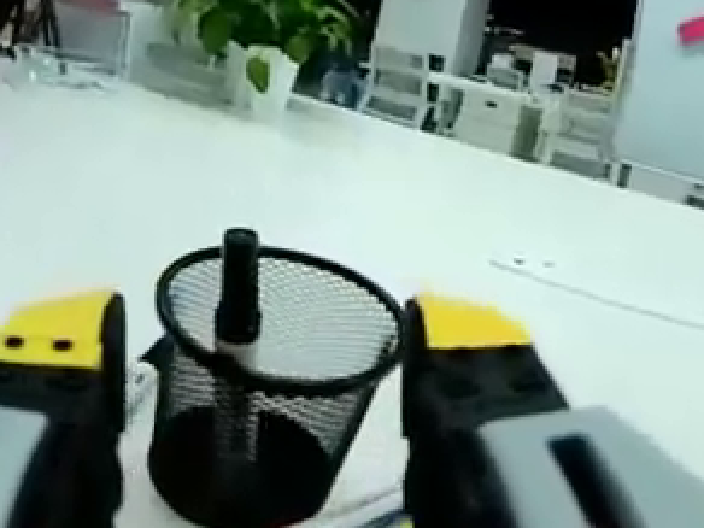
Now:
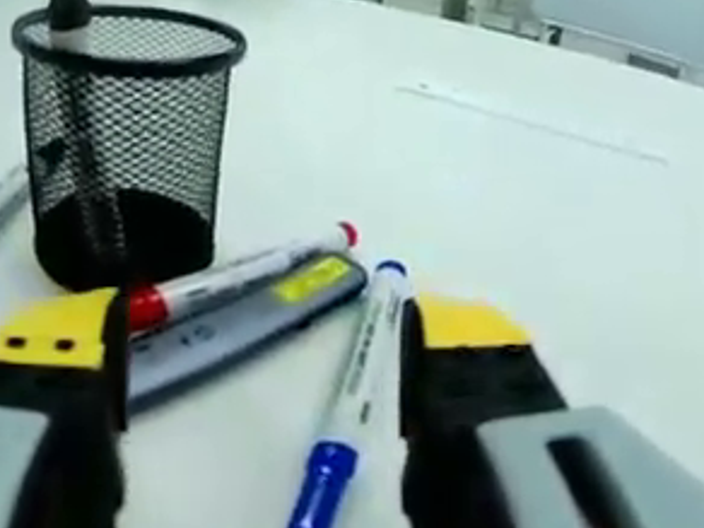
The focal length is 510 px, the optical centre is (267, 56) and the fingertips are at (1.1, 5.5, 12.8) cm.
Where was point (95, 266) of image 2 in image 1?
[219, 490]
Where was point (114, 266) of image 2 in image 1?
[241, 498]
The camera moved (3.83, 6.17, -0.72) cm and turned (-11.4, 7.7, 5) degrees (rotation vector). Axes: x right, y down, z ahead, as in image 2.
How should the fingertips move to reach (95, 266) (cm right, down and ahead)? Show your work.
In image 1: (219, 490)
Lens distortion: too large to triangulate
Estimated depth ~ 16.8 cm
Right of the camera ~ -6.3 cm
Down from the camera ~ 7.7 cm
From the fingertips = (right, down, depth) - fingertips = (-6.3, 7.7, 16.8) - (1.1, 5.5, 12.8) = (-7.4, 2.2, 4.0) cm
Between the fingers? no
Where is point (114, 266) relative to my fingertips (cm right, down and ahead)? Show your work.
In image 1: (241, 498)
Lens distortion: too large to triangulate
Estimated depth ~ 17.0 cm
Right of the camera ~ -5.6 cm
Down from the camera ~ 7.7 cm
From the fingertips = (right, down, depth) - fingertips = (-5.6, 7.7, 17.0) - (1.1, 5.5, 12.8) = (-6.7, 2.2, 4.2) cm
Between the fingers? no
